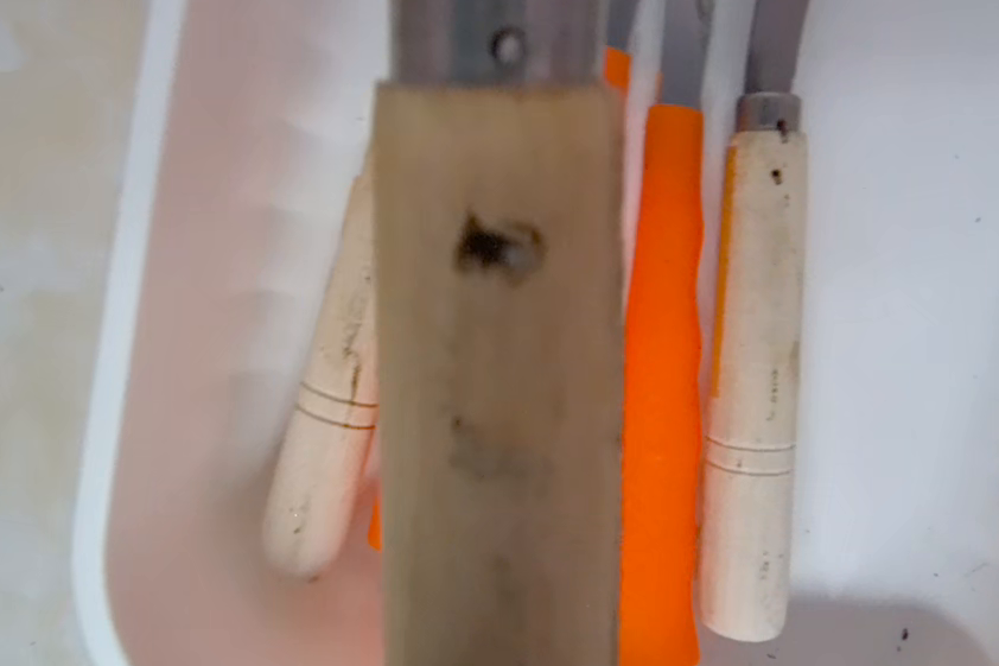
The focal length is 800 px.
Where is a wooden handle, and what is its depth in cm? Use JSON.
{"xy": [496, 163], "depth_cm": 6.1}
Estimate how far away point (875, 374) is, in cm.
23.0
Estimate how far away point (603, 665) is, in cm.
7.6
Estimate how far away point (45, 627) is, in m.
0.256
